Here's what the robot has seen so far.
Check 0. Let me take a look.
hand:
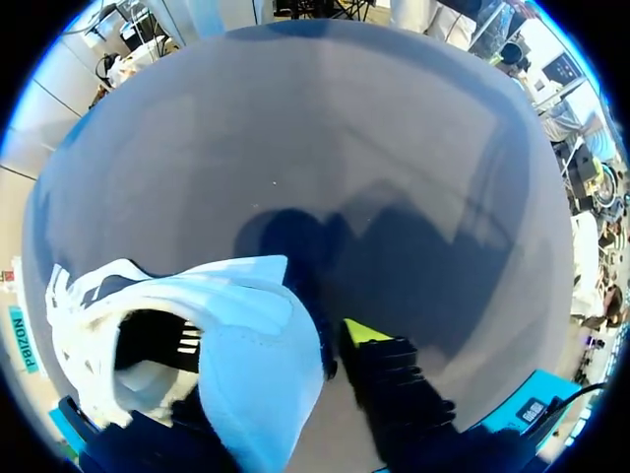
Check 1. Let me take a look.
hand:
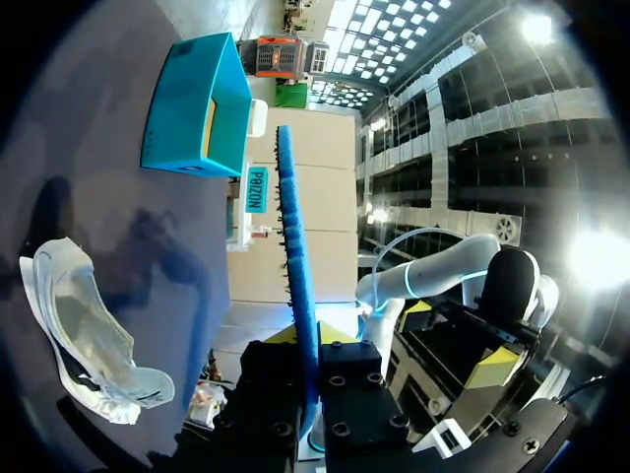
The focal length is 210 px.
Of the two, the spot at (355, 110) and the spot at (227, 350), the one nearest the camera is the spot at (227, 350).
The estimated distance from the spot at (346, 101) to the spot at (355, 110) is 67.2 centimeters.
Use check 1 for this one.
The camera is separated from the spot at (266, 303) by 220.6 centimeters.
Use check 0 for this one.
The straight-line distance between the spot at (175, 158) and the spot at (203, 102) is 6.6 centimeters.
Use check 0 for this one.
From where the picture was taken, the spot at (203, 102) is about 15.5 centimeters away.
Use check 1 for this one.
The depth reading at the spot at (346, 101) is 692.3 centimeters.
